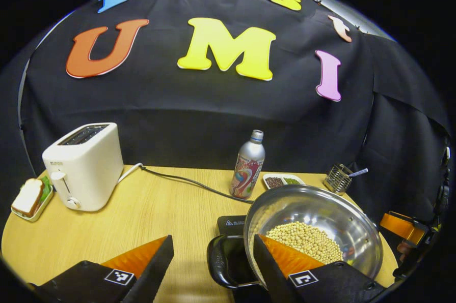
How wide does the hand have to open to take the bottle at x=250, y=158?
52 mm

Check which of the bottle at x=250, y=158 and the white toaster at x=83, y=158 is farther from the camera.
the bottle

Determine the distance from the white toaster at x=83, y=158 to the bottle at x=250, y=158.
289 mm

